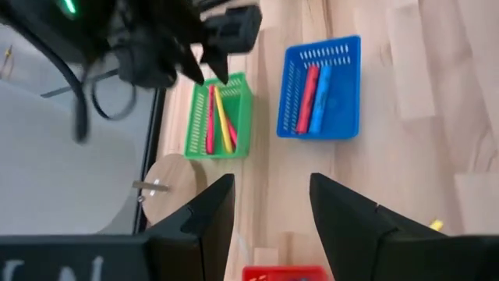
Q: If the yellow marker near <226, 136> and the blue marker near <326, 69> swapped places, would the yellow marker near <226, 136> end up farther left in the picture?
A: no
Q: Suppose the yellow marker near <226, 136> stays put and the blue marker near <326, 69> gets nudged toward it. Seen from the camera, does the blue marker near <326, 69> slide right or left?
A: left
